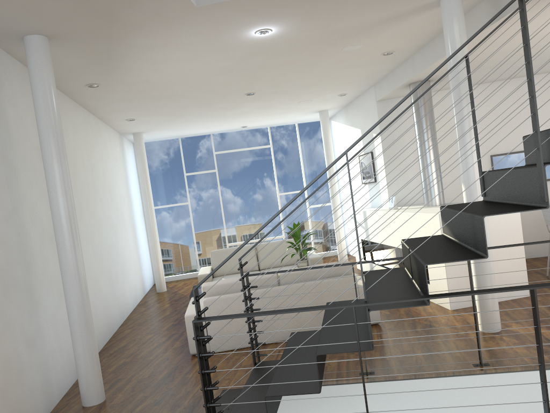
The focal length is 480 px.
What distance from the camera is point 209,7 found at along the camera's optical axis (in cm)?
296

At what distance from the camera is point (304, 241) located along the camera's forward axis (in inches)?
209

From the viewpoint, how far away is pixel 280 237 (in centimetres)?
840

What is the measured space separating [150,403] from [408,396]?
63.2 inches

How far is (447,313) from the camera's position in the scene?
406 centimetres

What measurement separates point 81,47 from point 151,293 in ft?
14.8

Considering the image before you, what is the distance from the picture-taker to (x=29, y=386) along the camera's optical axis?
2.85 m

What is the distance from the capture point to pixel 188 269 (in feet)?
27.1

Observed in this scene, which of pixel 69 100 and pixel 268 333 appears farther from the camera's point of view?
pixel 69 100

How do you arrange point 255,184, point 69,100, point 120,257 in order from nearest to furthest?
point 69,100 < point 120,257 < point 255,184

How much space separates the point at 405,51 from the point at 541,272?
8.91 feet

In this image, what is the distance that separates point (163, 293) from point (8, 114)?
432 centimetres

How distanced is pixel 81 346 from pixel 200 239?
5192mm

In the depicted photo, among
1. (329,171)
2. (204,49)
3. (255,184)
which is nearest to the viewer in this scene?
(204,49)

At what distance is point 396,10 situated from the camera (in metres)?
3.47

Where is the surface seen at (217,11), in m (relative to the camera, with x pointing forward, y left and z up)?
(3.04, 0.37, 1.32)

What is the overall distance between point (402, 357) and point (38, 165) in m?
2.94

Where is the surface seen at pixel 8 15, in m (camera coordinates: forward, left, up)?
(2.68, 1.50, 1.15)

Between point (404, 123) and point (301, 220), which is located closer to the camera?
point (404, 123)

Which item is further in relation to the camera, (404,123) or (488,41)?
(404,123)

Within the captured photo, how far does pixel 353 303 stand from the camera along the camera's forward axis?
1954mm

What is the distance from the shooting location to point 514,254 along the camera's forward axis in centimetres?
419

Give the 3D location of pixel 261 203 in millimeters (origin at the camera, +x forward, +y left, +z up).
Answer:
(8375, 241, 271)
